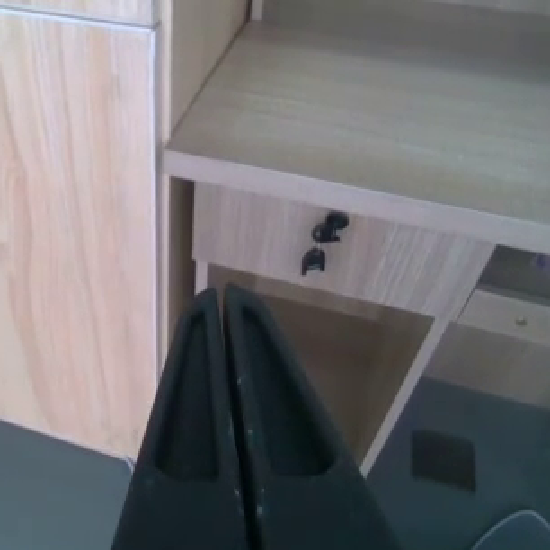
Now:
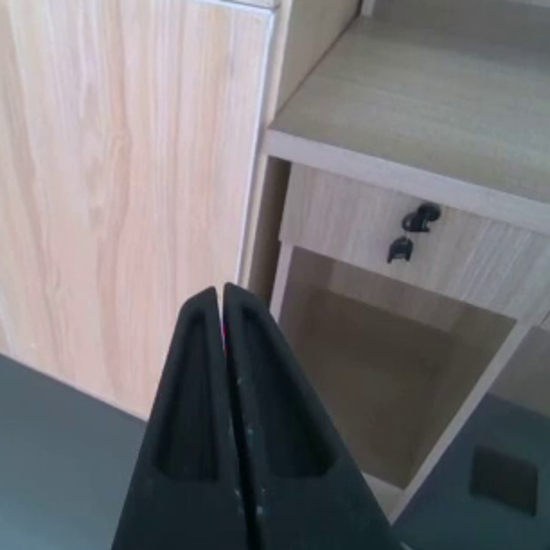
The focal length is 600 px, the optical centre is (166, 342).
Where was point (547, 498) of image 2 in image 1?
[484, 473]
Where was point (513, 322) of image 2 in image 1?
[431, 320]
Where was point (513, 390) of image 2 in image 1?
[439, 371]
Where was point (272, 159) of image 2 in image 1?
[174, 179]
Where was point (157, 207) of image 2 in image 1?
[63, 237]
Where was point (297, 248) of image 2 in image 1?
[212, 266]
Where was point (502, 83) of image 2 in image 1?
[395, 81]
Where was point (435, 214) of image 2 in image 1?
[343, 223]
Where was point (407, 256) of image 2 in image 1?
[321, 266]
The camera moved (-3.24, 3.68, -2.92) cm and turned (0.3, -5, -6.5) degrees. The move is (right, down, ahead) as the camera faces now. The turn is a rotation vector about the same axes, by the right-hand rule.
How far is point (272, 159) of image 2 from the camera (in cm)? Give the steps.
In image 1: (174, 179)
Lens distortion: small
Without the rotation = (174, 179) rotated by (-0.3, 5, 6.5) degrees = (245, 186)
Disparity in x = 245 - 272 = -27 px
Pixels from centre = 245 - 166 = 79 px
Depth = (focal length × move right - pixels from centre × move ahead) / disparity = (600 × (-3.24) - 79 × (-2.92)) / (-27) = (-1944 - (-230.68)) / (-27) = -1713.32 / (-27) = 63.5 cm
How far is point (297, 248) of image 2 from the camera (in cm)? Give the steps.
In image 1: (212, 266)
Lens distortion: small
Without the rotation = (212, 266) rotated by (-0.3, 5, 6.5) degrees = (273, 277)
Disparity in y = 277 - 248 = 29 px
Pixels from centre = 277 - 342 = -65 px
Depth = (focal length × move down - pixels from centre × move ahead) / disparity = (600 × 3.68 - (-65) × (-2.92)) / 29 = (2208 - 189.8) / 29 = 2018.2 / 29 = 69.6 cm
